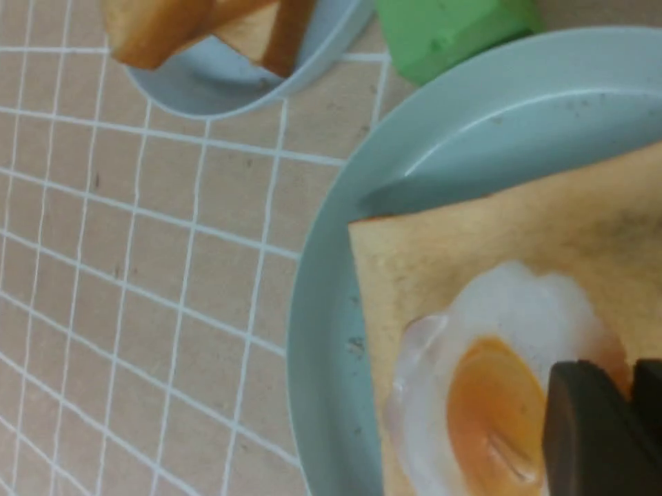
### Quick one: depth of the surface at <410, 442>? Use centimeters. Tell me briefly.
The camera is separated from the surface at <410, 442> by 15.2 centimetres.

### The surface at <286, 169> is how far from the camera? Use centimeters. Tell me briefly.
Along the camera's viewing axis, the surface at <286, 169> is 25.7 centimetres out.

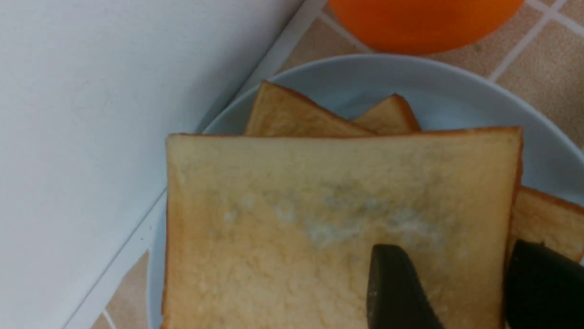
### Quick one: depth of the surface at <94, 195>? Use centimeters. Tell me briefly.
The camera is separated from the surface at <94, 195> by 21.0 centimetres.

### The surface at <29, 168> is how far from the camera? Use centimeters. Tell me briefly.
Along the camera's viewing axis, the surface at <29, 168> is 17.3 centimetres out.

